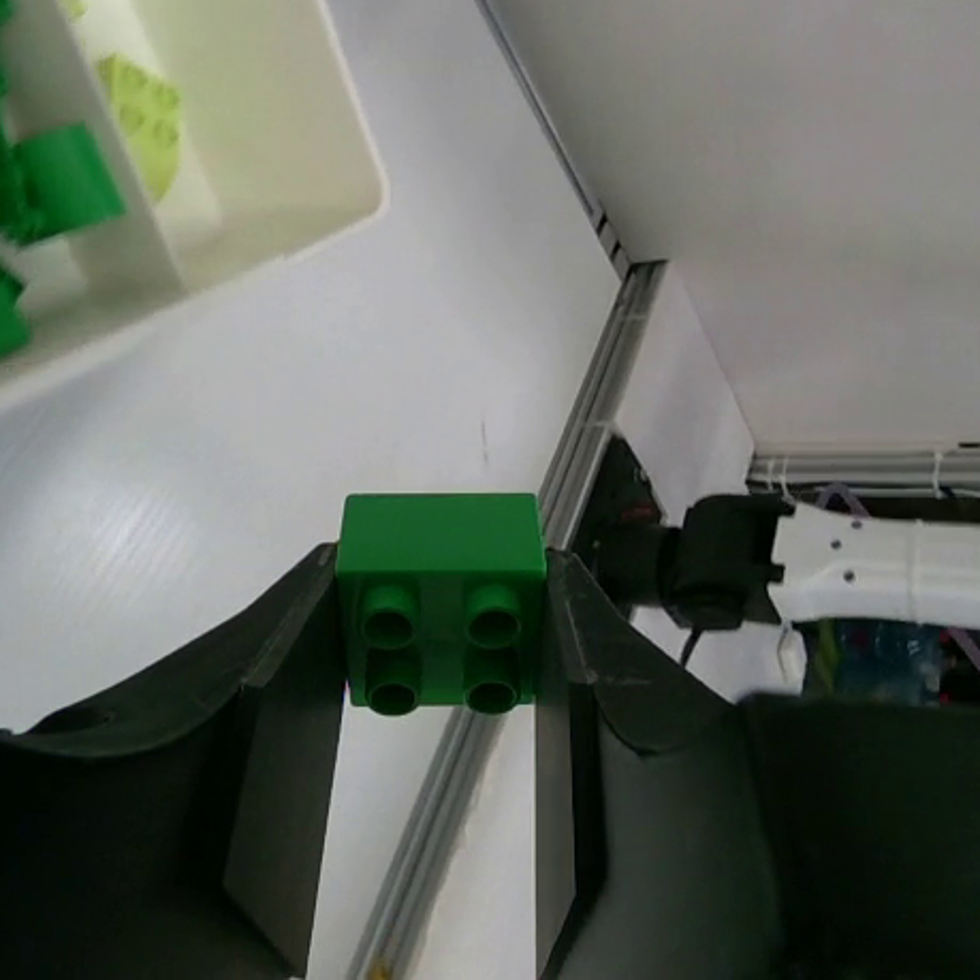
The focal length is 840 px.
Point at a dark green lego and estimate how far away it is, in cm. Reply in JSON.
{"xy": [440, 573], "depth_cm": 12.5}
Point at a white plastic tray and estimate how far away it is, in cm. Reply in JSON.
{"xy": [278, 174], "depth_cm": 36.2}
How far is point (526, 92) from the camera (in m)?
0.59
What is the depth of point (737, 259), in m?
0.72
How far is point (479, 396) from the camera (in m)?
0.54
